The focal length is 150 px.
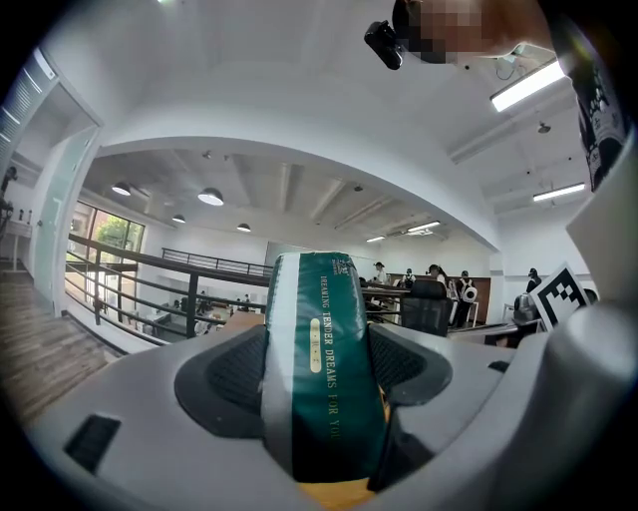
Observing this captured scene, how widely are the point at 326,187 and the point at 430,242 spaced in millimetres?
4245

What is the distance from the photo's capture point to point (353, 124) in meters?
1.47

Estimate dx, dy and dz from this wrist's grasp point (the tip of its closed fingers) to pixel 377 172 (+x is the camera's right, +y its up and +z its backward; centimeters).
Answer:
(64.7, 93.5, -133.6)

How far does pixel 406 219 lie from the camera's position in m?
4.92

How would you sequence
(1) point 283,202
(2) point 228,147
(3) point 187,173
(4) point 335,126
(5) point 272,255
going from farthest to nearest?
(5) point 272,255 → (1) point 283,202 → (3) point 187,173 → (4) point 335,126 → (2) point 228,147

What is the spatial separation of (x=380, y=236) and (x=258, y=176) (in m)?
5.25

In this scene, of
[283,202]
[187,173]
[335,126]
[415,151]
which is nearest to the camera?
[335,126]

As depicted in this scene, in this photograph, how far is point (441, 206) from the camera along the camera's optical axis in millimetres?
1722

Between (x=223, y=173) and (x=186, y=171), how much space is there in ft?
4.29

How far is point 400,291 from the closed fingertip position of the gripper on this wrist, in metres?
1.51

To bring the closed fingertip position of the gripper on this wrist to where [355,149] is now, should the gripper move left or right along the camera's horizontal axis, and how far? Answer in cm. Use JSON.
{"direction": "right", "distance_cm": 41.2}

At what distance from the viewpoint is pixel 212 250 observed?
5840 millimetres

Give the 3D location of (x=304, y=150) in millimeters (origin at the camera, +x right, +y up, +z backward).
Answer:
(-112, 965, -1240)

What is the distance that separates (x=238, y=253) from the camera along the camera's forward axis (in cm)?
621.9

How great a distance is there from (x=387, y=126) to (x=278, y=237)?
5.86m

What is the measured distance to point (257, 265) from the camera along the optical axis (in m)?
6.42

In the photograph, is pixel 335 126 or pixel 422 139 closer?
pixel 335 126

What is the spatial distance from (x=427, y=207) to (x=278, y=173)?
379.4 cm

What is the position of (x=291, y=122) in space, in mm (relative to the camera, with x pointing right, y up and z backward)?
(-258, 1356, -1251)

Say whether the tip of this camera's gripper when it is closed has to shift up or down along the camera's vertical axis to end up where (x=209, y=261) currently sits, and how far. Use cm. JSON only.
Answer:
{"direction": "down", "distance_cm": 31.5}

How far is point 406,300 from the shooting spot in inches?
49.07

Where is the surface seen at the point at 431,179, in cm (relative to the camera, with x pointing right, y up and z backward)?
(166.8, 108.8, -175.0)

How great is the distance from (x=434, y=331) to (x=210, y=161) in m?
5.54

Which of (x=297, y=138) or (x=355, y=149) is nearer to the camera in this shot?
(x=297, y=138)

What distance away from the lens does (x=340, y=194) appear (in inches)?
179.49

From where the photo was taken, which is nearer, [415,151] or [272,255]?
[415,151]

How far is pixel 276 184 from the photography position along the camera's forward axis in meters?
4.52
